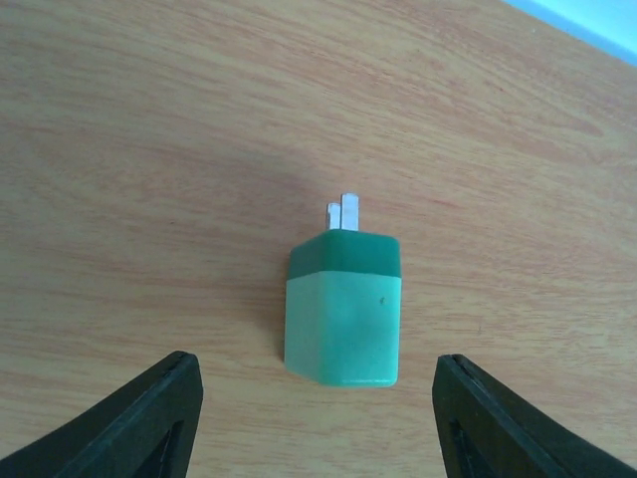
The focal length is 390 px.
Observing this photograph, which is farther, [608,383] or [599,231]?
[599,231]

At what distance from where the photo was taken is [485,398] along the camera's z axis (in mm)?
68

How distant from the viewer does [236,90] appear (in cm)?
15.7

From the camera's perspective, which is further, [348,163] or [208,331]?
[348,163]

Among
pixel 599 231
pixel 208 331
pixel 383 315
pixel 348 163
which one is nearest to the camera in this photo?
pixel 383 315

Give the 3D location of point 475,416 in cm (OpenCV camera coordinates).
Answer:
(2.9, 3.3, 7.1)

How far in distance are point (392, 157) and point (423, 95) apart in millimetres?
43

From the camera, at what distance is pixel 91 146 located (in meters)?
0.132

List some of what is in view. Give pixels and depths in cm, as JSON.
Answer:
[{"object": "green plug", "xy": [344, 310], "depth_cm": 10.9}]

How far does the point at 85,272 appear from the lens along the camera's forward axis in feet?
0.404

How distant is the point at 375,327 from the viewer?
0.111m

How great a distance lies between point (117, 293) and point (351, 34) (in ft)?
0.505

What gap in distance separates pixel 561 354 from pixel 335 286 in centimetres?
15.0

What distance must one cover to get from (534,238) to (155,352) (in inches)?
7.36

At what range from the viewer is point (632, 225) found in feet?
0.777

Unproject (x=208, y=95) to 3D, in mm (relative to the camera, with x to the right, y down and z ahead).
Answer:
(-42, -55, 152)

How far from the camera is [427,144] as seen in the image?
189 mm

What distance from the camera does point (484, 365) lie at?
6.80 inches
